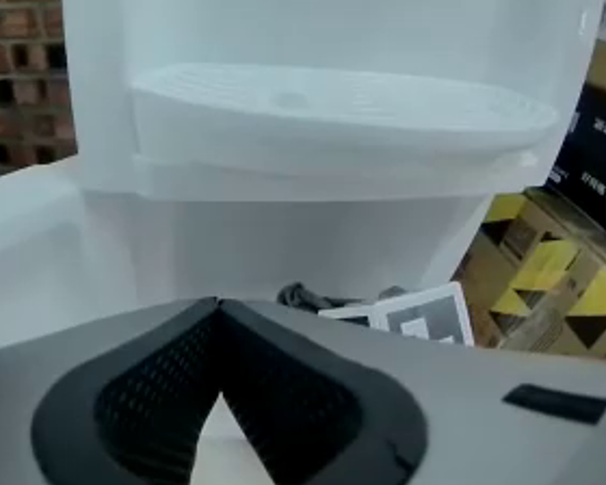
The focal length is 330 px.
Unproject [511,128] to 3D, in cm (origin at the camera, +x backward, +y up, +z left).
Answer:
(-13.0, 4.2, -9.2)

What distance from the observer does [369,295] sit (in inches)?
11.61

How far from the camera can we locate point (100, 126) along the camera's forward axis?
0.112 m

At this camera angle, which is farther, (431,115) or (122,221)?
(122,221)

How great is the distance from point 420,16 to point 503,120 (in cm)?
6.4

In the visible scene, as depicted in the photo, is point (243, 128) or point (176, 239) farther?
point (176, 239)

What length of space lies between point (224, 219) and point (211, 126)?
103 millimetres

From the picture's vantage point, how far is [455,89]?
159 millimetres

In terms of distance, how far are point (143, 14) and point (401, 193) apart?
0.481 feet

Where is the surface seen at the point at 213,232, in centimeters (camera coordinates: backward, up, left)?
(-20.7, 0.5, 5.6)

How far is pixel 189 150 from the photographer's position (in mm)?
120

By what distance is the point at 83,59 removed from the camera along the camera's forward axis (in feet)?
0.301

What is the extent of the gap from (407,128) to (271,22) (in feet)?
0.253

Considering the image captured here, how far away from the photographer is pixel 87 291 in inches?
6.94

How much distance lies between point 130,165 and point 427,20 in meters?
0.163

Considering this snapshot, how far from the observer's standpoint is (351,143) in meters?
0.109

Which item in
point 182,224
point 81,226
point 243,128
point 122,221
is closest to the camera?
point 243,128

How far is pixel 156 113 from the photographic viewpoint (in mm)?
106

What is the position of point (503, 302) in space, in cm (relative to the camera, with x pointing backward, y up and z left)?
(-44.2, -9.1, -26.5)

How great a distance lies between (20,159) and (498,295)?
0.788m

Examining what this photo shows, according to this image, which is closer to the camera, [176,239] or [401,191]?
[401,191]

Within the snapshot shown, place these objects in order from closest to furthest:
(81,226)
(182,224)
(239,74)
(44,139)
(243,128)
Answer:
(243,128) → (239,74) → (81,226) → (182,224) → (44,139)

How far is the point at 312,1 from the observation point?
0.120 metres
